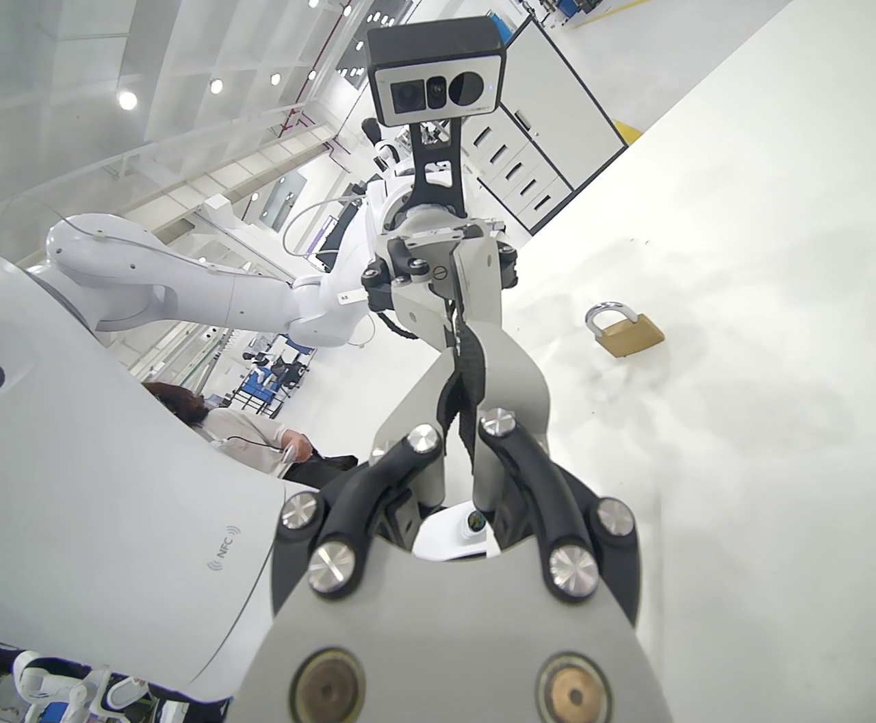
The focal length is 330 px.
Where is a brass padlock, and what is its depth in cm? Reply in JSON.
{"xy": [634, 335], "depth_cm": 26.5}
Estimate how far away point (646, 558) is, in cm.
18.9
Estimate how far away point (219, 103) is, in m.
4.06
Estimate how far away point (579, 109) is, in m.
1.79
